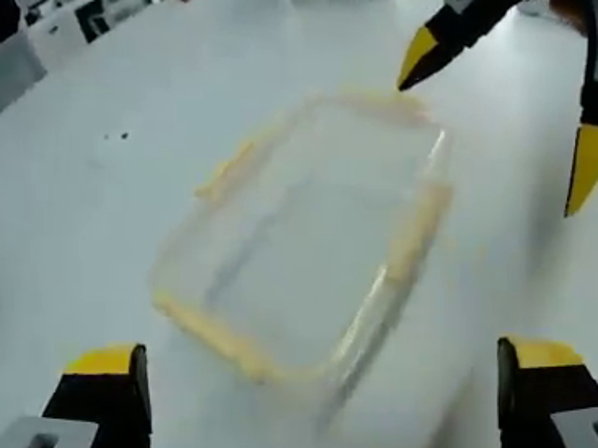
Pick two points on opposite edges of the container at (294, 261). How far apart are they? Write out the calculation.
Physical span ≈ 13.8 cm
Edge pixels: (217, 172), (412, 287)
Span in the image = √((412 − 217)² + (287 − 172)²) = 226 px
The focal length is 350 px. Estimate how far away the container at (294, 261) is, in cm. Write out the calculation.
Distance = focal length × physical span ÷ span in the image = 350 × 13.8 ÷ 226 = 21.4 cm
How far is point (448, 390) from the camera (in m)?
0.157
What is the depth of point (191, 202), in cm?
27.5
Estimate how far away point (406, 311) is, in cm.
19.4
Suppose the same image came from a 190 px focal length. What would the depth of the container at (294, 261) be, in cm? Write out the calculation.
Distance = focal length × physical span ÷ span in the image = 190 × 13.8 ÷ 226 = 11.6 cm
